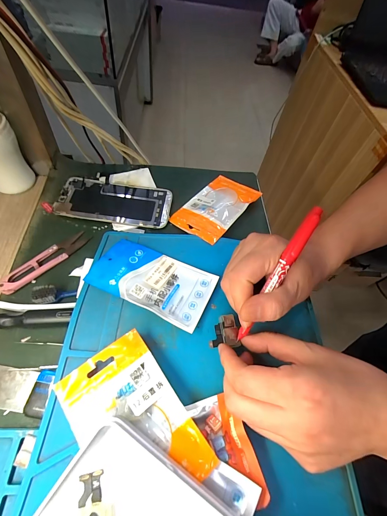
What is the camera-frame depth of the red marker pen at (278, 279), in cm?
21.0
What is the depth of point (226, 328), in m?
0.230
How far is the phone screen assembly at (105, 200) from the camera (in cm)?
32.7
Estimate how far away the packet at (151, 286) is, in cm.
25.8
